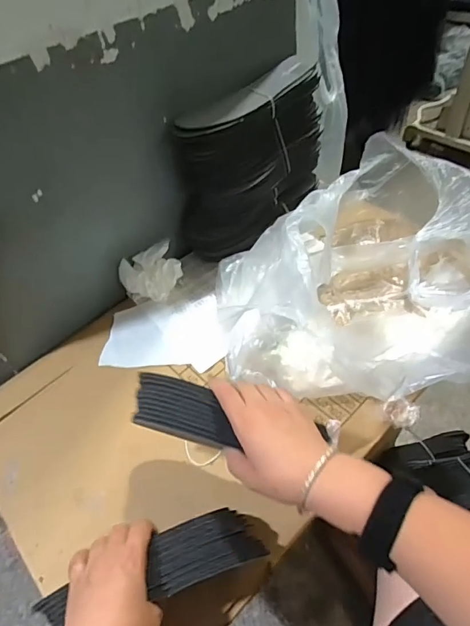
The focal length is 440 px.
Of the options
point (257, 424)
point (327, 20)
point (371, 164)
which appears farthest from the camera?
point (327, 20)

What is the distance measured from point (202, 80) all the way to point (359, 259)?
1.155ft

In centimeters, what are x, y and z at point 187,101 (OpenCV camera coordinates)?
(-6.6, -29.6, 61.2)

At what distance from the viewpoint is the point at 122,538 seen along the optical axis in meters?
0.40

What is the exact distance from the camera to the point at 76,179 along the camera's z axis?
56.9 cm

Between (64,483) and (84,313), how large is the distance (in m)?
0.25

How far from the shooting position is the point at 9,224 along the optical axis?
1.770 ft

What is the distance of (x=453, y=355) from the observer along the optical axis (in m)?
0.51

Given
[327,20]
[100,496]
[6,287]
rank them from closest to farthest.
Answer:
[100,496] < [6,287] < [327,20]

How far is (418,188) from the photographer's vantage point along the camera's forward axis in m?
0.73

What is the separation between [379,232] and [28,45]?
568 millimetres

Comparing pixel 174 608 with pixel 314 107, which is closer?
pixel 174 608

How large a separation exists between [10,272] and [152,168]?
0.794 feet

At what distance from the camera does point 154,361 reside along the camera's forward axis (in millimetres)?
633

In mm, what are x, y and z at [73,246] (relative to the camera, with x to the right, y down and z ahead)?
(-225, -93, 610)

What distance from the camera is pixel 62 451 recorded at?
0.56 metres

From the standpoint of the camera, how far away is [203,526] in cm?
42.1

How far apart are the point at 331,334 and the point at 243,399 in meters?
0.13

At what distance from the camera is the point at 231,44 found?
61.8 cm

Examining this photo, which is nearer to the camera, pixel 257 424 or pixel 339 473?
pixel 339 473

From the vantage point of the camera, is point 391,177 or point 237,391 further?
point 391,177

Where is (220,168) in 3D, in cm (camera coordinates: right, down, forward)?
(-2.1, -21.0, 63.7)

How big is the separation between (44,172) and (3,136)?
0.06 metres
